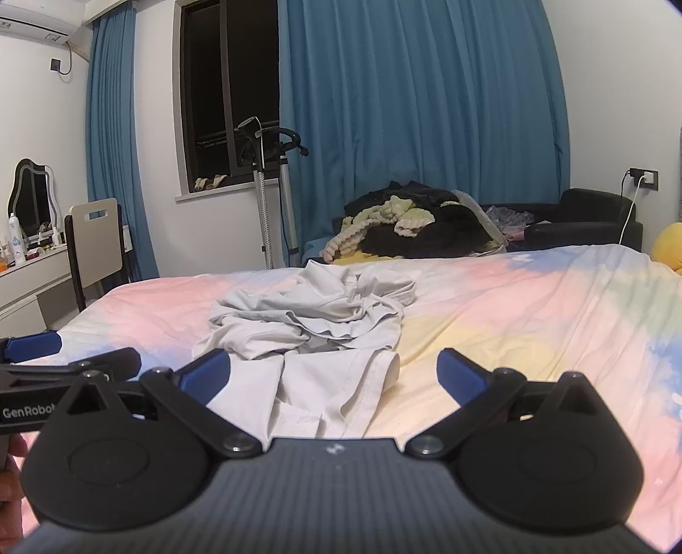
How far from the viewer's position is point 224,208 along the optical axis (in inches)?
68.46

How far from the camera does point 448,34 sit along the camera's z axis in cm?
129.4

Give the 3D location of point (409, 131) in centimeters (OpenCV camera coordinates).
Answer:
(40.1, -75.9, 152.6)

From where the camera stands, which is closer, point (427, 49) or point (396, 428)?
point (396, 428)

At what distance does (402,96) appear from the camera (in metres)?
1.459

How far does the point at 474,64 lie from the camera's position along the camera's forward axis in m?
1.346

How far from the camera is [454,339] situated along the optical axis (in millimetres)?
418

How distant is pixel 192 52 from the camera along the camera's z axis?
1533 millimetres

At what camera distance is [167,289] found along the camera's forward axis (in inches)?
26.12

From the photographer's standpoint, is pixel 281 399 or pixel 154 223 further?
pixel 154 223

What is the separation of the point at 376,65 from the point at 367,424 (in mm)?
1691

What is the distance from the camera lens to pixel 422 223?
48.83 inches

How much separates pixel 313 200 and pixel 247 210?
399 millimetres

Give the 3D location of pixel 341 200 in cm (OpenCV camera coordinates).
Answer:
(3.9, -40.4, 166.7)

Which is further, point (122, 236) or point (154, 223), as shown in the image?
point (154, 223)

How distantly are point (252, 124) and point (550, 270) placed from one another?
123.9 centimetres

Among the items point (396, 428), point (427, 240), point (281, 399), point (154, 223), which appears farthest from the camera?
point (154, 223)

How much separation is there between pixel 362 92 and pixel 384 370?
1.583 meters

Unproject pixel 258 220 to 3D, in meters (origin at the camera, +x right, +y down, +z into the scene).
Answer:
(-0.426, -0.313, 1.738)

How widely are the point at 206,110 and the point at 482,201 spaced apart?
1.736 m

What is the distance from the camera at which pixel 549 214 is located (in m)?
1.495

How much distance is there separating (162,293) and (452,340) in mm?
596

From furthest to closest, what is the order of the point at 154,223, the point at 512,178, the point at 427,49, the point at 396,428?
the point at 154,223, the point at 512,178, the point at 427,49, the point at 396,428
